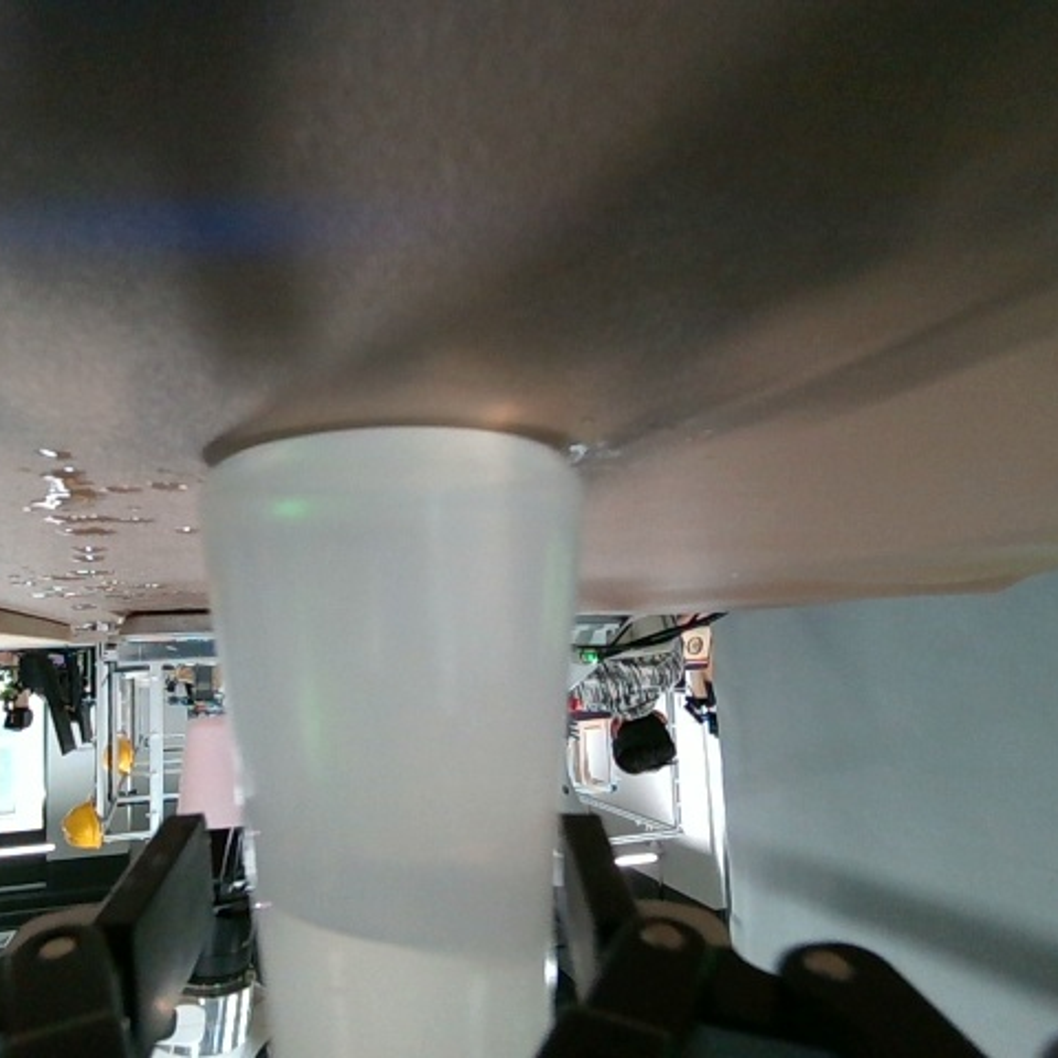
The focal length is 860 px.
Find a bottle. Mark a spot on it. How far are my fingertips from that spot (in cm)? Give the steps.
Where the fingertips would meet: at (383, 843), depth ≈ 16.4 cm
Bottle: at (393, 664), depth ≈ 13.2 cm
Forward = object depth - fingertip depth = 13.2 - 16.4 = -3.2 cm
Right of the fingertips ≈ 0.4 cm
Down from the fingertips ≈ -3.9 cm
Straight-line distance = √(forward² + right² + down²) = √((-3.2)² + 0.4² + (-3.9)²) = 5.1 cm
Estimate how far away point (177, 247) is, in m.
0.072
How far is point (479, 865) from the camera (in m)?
0.135
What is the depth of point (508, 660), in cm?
13.5
